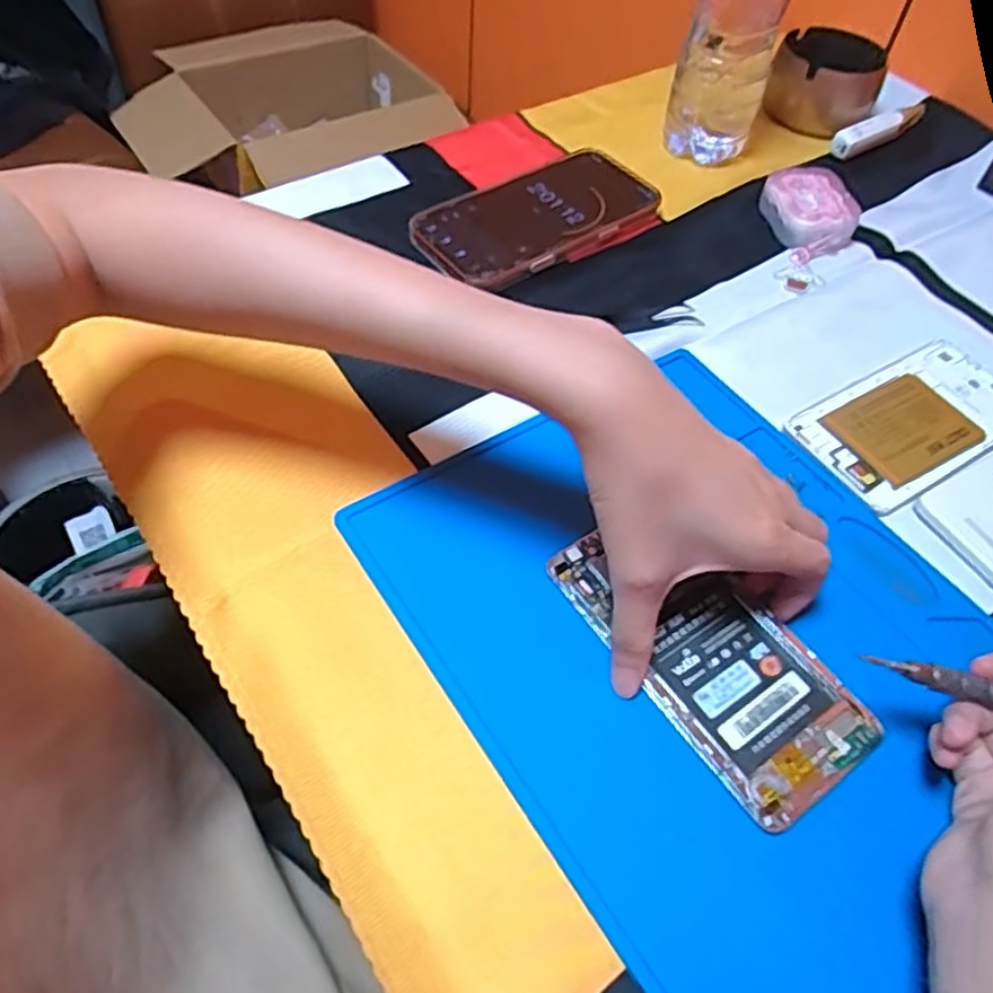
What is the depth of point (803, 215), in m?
0.508
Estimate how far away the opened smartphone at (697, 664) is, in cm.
32.7
